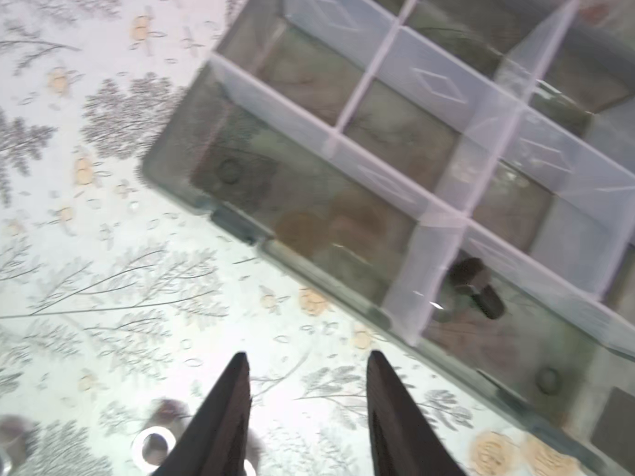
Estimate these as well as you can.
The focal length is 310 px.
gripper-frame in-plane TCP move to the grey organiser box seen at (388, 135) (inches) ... right 2; up 1
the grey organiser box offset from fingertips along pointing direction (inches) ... 6
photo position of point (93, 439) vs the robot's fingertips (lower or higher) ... lower
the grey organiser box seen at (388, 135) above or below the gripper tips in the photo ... above
